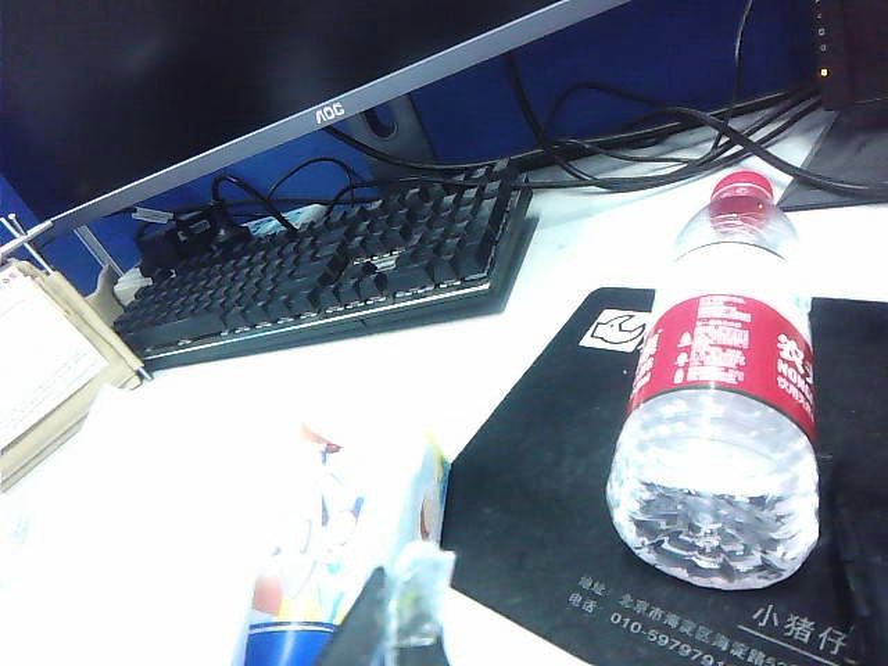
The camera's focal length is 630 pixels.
Depth to the black keyboard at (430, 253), please. [cm] Roughly is fine.
42cm.
